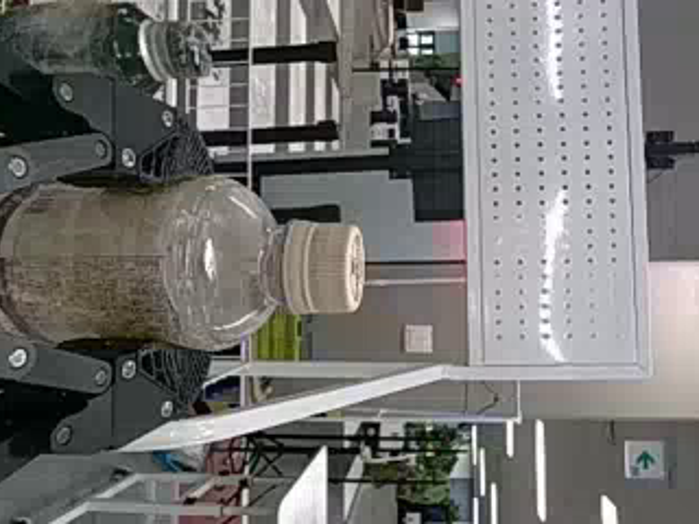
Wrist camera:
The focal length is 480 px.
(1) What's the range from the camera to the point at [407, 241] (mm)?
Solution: roughly 2171 millimeters
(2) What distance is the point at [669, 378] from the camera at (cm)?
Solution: roughly 197.2 centimeters
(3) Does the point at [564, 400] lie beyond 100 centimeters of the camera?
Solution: yes
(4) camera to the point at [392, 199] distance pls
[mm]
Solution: roughly 2154 millimeters
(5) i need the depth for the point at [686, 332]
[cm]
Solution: roughly 196.7 centimeters
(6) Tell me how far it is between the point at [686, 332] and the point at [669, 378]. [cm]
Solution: roughly 21.4 centimeters
